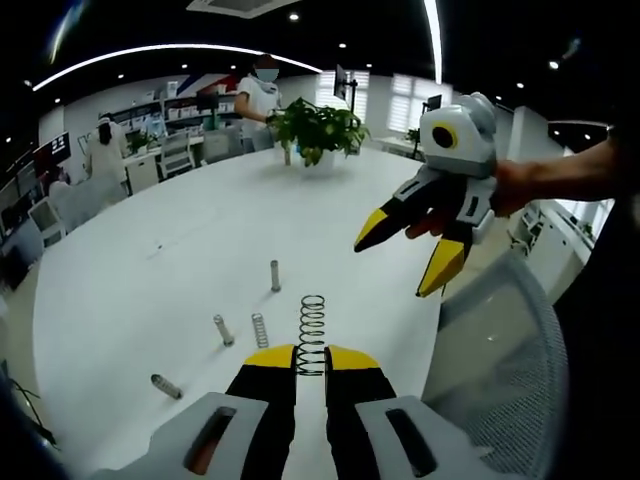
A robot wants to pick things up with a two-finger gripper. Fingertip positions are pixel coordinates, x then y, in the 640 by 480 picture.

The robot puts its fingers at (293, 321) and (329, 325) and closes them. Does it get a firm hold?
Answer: Yes

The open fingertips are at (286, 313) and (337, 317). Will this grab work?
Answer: Yes

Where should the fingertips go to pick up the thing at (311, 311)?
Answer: [[292, 319], [330, 321]]

